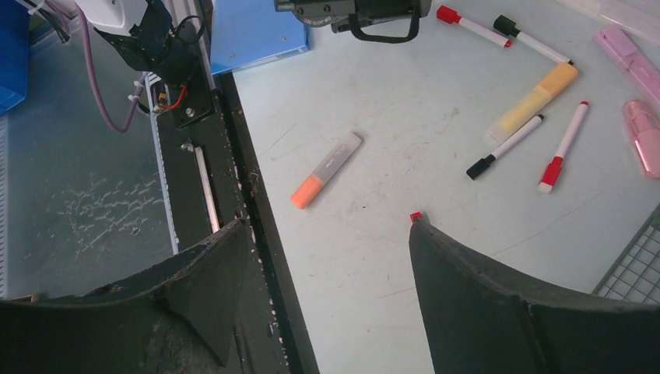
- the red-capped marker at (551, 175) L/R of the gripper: right
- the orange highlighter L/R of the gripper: right
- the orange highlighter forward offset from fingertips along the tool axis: 22.5 centimeters
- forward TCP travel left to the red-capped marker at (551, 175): 15.0 centimeters
